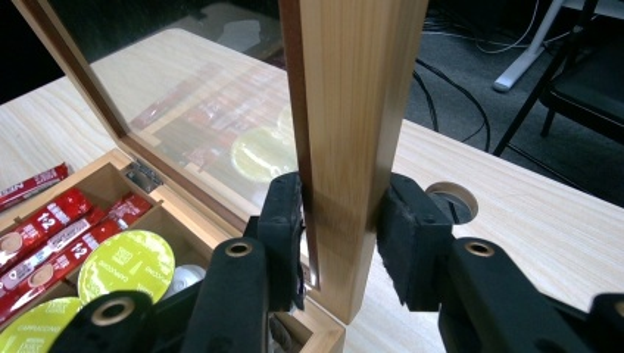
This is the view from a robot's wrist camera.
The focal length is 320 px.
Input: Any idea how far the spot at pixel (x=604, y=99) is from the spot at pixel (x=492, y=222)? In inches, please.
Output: Just about 28.2 inches.
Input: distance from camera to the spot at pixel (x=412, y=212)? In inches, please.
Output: I'd estimate 3.0 inches.
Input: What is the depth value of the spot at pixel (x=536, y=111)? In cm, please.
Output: Close to 136.9 centimeters.
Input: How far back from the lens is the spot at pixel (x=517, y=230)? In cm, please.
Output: Its depth is about 28.3 centimeters.
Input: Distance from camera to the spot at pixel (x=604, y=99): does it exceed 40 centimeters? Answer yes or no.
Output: Yes.
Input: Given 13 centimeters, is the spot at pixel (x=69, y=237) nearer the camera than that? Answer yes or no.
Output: No.
